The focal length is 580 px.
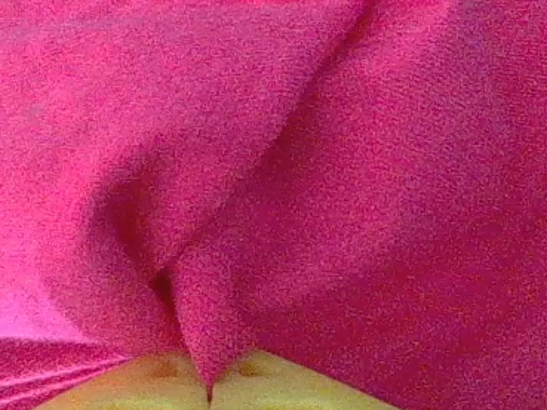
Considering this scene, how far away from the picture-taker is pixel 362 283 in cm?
11.4

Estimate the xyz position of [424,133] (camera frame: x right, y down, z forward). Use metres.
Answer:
(0.028, -0.013, 0.110)

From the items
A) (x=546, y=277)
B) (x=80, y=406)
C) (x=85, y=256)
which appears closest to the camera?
(x=80, y=406)

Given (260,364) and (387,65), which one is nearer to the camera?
(260,364)

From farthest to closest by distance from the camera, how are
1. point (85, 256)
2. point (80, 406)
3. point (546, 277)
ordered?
point (546, 277) → point (85, 256) → point (80, 406)

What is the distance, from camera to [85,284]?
9.5cm

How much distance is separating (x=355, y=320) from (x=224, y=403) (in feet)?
0.160

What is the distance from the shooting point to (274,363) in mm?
84

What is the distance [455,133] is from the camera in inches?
4.39

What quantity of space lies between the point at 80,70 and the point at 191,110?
2.6 centimetres

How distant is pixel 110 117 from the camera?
0.337ft

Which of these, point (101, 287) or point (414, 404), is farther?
point (414, 404)

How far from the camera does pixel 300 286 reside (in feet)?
0.366

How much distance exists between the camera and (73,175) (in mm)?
99

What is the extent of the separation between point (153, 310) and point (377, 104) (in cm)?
5.5

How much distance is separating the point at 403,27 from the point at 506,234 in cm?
4.5

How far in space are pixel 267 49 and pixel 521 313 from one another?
0.070 metres

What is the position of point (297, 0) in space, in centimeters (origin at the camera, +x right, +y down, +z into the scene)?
(0.5, -4.5, 12.4)

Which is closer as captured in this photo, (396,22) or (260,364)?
(260,364)

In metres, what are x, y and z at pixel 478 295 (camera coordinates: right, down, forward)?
(0.039, 0.017, 0.119)

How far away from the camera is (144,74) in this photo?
0.346 ft

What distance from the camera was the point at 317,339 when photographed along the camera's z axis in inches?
4.53
